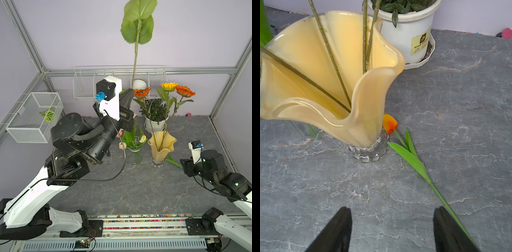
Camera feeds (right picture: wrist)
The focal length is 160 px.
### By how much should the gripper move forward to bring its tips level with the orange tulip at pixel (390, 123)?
approx. 0.247 m

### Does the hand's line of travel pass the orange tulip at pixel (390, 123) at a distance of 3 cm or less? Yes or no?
no

